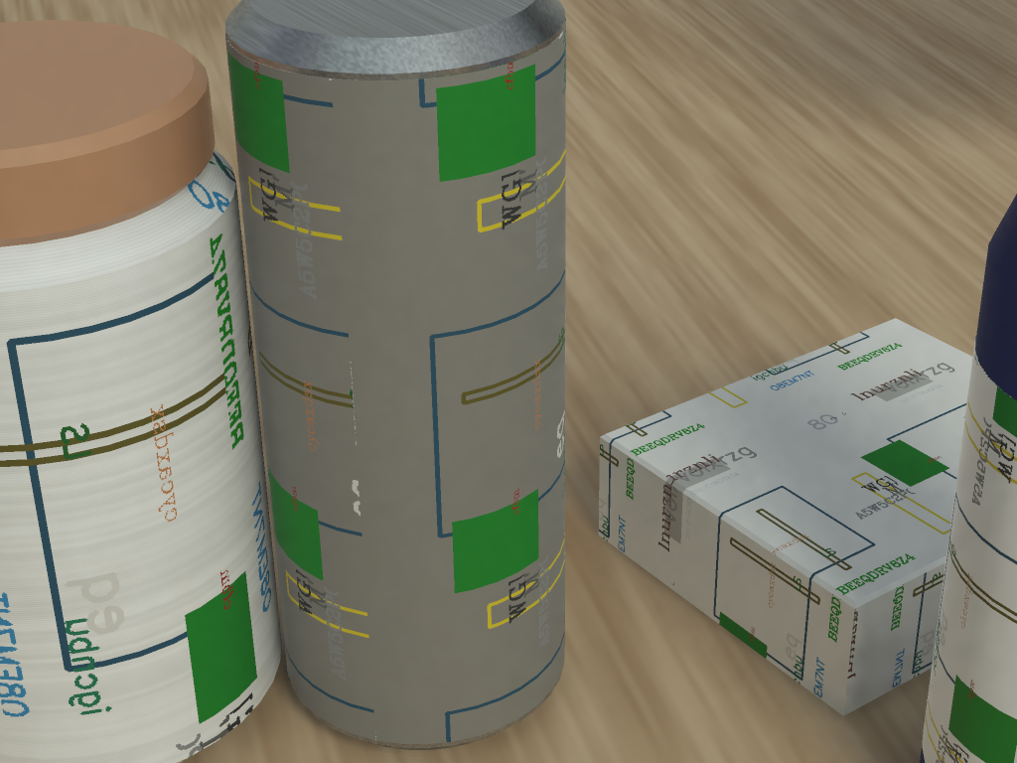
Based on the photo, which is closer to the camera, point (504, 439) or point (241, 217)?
point (504, 439)

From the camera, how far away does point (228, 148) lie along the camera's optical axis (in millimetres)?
572

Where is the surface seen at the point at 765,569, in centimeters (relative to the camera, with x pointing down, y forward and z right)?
(3.5, 33.0, 4.8)

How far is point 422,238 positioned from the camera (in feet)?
0.867

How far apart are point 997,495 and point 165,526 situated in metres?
0.131

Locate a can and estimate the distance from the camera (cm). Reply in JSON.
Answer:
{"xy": [410, 351], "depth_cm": 27.3}

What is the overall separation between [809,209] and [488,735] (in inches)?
10.05

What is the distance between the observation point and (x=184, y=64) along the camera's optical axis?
28.1 cm

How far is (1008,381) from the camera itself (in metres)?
0.246

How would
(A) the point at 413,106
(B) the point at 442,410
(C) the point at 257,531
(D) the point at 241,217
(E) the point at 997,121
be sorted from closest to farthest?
(A) the point at 413,106, (B) the point at 442,410, (C) the point at 257,531, (D) the point at 241,217, (E) the point at 997,121

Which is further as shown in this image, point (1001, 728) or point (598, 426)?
point (598, 426)

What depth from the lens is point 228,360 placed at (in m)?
0.289

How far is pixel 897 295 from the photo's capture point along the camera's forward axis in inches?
18.65

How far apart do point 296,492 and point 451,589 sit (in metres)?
0.031

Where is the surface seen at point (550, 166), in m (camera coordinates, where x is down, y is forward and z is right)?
(-0.034, 0.274, 0.007)

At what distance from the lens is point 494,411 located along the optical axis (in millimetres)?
284

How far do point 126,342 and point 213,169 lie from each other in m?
0.036

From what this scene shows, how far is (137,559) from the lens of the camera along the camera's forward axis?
28.5 centimetres
